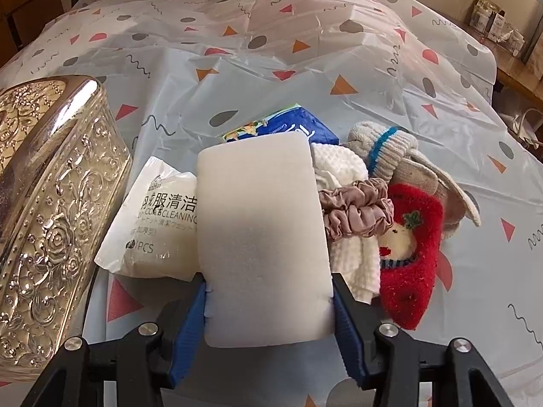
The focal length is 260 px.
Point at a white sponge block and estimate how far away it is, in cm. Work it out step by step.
Location: (262, 233)
Edge pixels: (197, 246), (325, 234)
Apparent size = √((325 - 197)² + (246 - 234)²) = 129 px
Actual size ≈ 5.6 cm
Distance from the camera = focal length × actual size / apparent size = 260 × 5.6 / 129 = 11.3 cm
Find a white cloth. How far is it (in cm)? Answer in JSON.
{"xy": [341, 174], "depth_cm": 16.2}
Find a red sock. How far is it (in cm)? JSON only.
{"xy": [410, 256], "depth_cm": 14.5}
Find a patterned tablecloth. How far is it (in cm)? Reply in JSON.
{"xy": [295, 35], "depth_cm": 30.4}
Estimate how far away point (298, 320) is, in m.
0.10
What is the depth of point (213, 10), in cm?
43.8
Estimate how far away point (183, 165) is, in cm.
20.2
